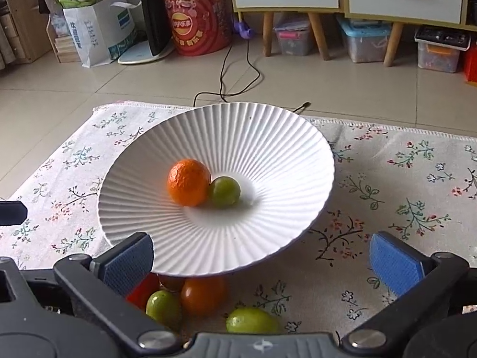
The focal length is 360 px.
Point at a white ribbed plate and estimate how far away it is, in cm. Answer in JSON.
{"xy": [276, 154], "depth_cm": 32.9}
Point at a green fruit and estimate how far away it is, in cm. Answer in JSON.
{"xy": [244, 318], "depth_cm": 20.8}
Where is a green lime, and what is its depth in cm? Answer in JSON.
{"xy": [164, 308], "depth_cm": 21.8}
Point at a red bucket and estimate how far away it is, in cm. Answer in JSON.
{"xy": [198, 16], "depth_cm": 126.2}
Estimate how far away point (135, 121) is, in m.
0.452
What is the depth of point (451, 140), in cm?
33.3
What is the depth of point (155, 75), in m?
1.297
